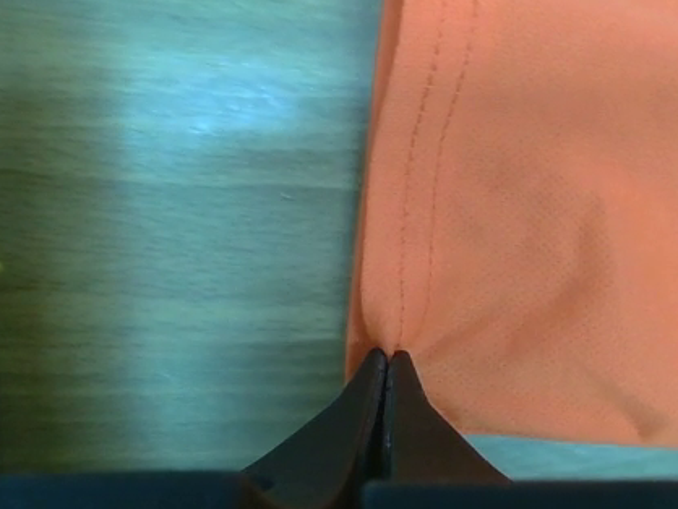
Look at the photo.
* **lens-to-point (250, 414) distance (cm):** 15.7
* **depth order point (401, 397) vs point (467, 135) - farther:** point (467, 135)
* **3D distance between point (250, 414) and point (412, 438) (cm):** 7.5
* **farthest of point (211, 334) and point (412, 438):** point (211, 334)
